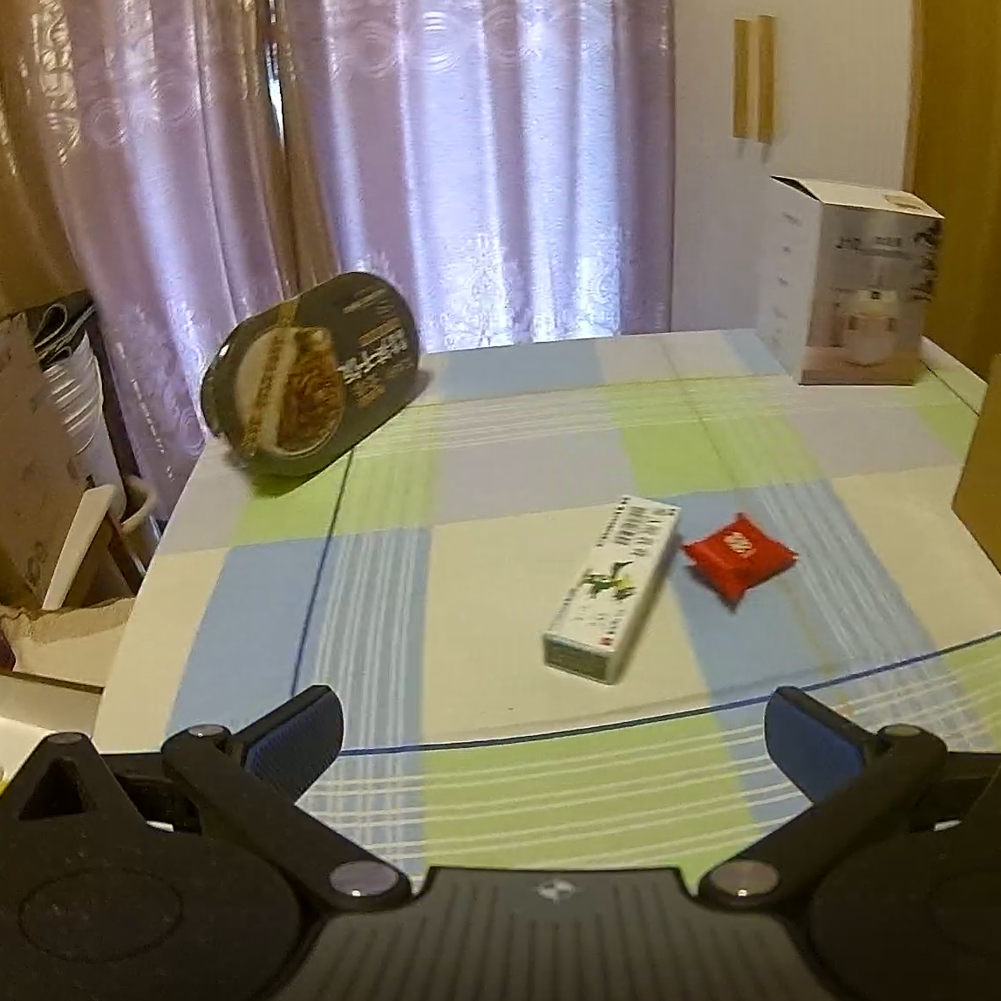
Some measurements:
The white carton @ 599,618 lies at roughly 32 centimeters from the camera.
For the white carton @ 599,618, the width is 4 centimeters.
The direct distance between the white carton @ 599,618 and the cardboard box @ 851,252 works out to 40 centimeters.
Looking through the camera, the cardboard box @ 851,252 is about 48 centimeters away.
